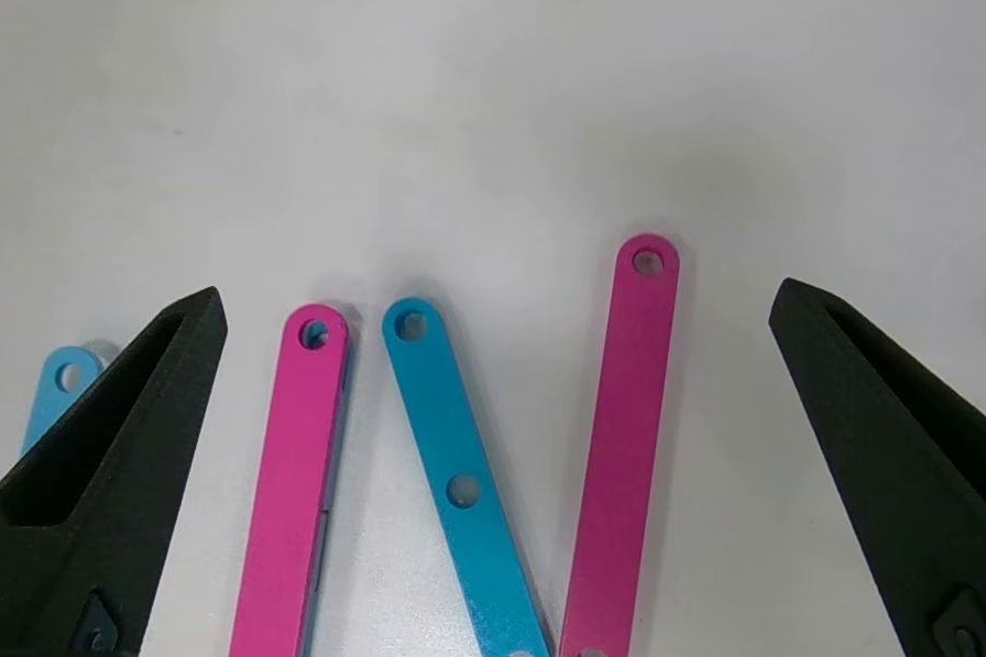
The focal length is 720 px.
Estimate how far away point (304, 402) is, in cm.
20.8
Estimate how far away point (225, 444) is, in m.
0.22
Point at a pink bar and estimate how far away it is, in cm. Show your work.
Position in the image: (601, 597)
Edge pixels: (587, 460), (653, 470)
Size in the image = sqrt((653 - 587)**2 + (470 - 460)**2) = 67 px
Actual size ~ 1.8 cm
Depth = focal length * actual size / size in the image = 720 * 1.8 / 67 = 19.3 cm
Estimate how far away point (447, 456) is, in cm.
20.5
